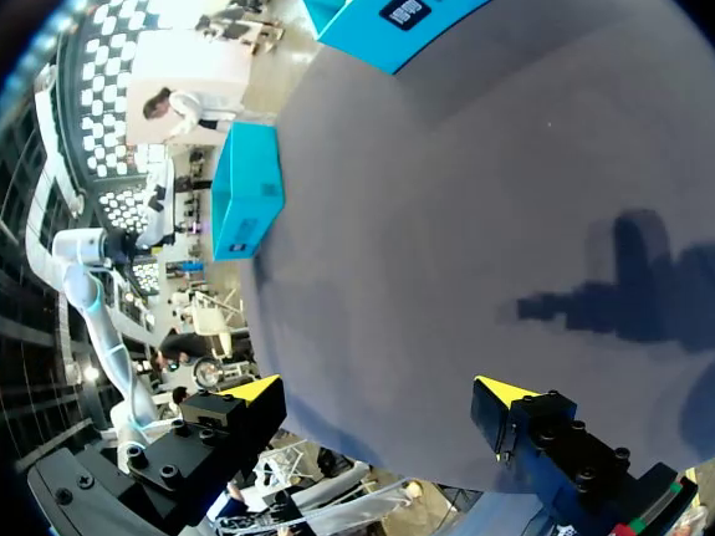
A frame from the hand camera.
what is distance of the surface at (262, 464) to the camera
Around 114 inches
If I'm looking through this camera, how far away is the surface at (243, 264)?
Around 39 inches
Along the viewing direction, how far away is the surface at (447, 75)?
Around 10 inches
The surface at (509, 233) and the surface at (443, 148): how much farther off is the second one?
Around 2 inches
Quick one: depth of the surface at (309, 398)?
Around 25 inches
How far away does the surface at (198, 200) sit from the point where this was shot?
Around 254 inches
How far is the surface at (243, 264) from the surface at (443, 148)?
Around 36 inches
How much is the distance from the surface at (198, 200) to the surface at (447, 75)?
Around 314 inches
